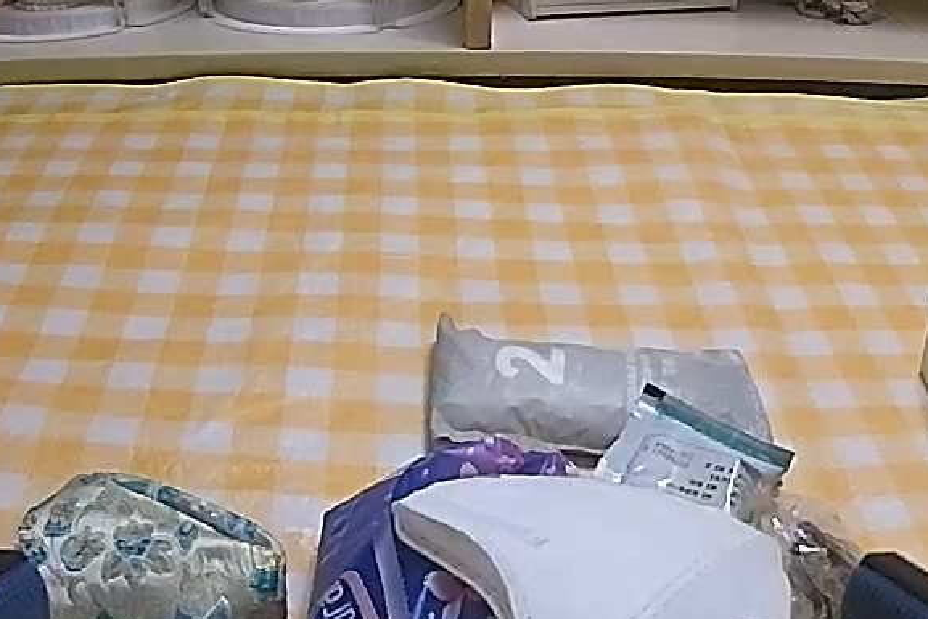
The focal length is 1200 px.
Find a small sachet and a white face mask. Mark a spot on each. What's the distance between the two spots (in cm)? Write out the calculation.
Small sachet: pixel (690, 446), depth ≈ 45.7 cm
White face mask: pixel (618, 614), depth ≈ 31.8 cm
Difference across the image ≈ 5.5 cm
Depth difference = 45.7 − 31.8 = 13.9 cm
Total distance = √(difference across the image² + depth difference²) = √(5.5² + 13.9²) = 14.9 cm
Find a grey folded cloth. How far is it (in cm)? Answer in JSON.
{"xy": [586, 381], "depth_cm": 48.6}
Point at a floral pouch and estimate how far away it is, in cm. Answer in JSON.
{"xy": [160, 614], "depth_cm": 33.8}
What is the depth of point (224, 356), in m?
0.52
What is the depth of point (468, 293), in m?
0.57
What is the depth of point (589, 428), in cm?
47.4
